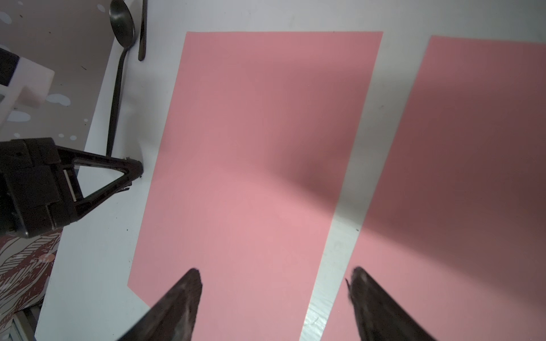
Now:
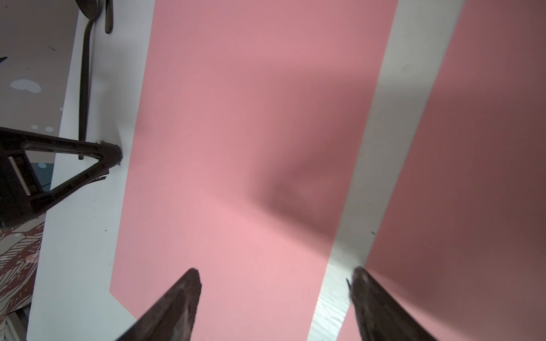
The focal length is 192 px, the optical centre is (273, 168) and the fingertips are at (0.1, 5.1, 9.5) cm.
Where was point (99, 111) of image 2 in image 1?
[127, 129]
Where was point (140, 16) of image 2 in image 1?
[170, 49]
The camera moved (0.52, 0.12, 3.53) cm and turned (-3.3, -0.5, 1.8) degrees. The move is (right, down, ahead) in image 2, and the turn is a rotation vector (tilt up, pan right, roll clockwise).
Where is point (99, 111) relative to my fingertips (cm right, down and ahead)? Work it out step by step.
In image 1: (127, 129)
Lens distortion: small
With the camera's turn undone = (127, 129) rotated by (3.3, 0.5, -1.8) degrees = (126, 122)
Parallax in x = 126 - 99 = 27 px
Pixels from centre = 126 - 273 = -147 px
Depth = (focal length · move right - pixels from centre · move ahead) / parallax = (192 · 0.52 - (-147) · 3.53) / 27 = (99.84 - (-518.91)) / 27 = 618.75 / 27 = 22.9 cm
Right of the camera ≈ -20.9 cm
Down from the camera ≈ -6.3 cm
Offset = (right, down, depth) - fingertips = (-20.9, -6.3, 22.9) - (0.1, 5.1, 9.5) = (-21.0, -11.4, 13.4) cm
Would closing now pinch that exact spot? no
